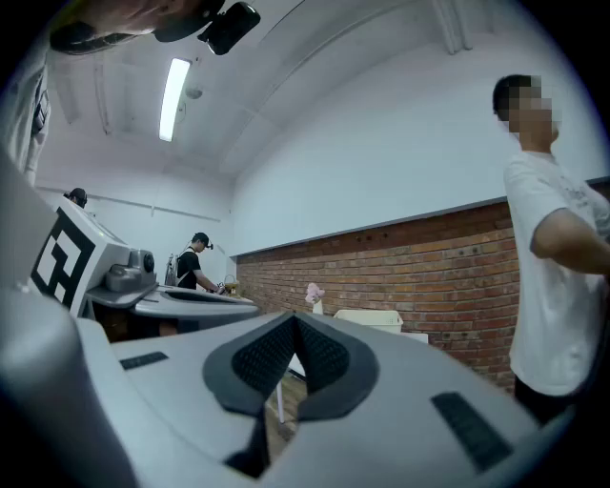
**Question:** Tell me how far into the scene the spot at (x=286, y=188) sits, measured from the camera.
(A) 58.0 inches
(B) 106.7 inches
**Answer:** (A)

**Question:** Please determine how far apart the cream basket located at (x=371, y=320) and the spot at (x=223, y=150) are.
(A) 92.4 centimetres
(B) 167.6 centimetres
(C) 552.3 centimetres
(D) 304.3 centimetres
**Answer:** (D)

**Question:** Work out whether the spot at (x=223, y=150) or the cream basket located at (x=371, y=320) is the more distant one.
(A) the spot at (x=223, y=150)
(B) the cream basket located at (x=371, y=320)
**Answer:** (A)

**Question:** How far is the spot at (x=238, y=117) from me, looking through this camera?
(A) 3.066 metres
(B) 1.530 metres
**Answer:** (B)

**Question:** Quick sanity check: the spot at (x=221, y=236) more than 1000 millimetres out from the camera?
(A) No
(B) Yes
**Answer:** (B)

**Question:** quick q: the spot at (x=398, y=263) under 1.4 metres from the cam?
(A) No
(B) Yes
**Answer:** (B)

